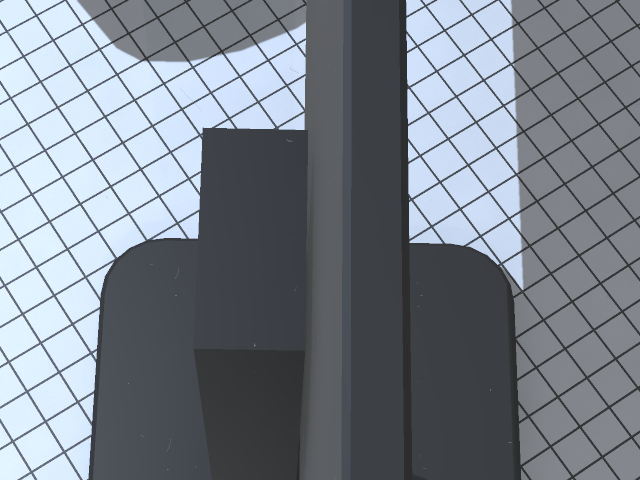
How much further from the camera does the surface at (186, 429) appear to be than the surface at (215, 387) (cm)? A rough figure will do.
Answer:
approximately 24 centimeters
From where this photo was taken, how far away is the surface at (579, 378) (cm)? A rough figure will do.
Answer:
approximately 65 centimeters
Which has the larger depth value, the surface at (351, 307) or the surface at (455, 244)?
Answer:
the surface at (455, 244)
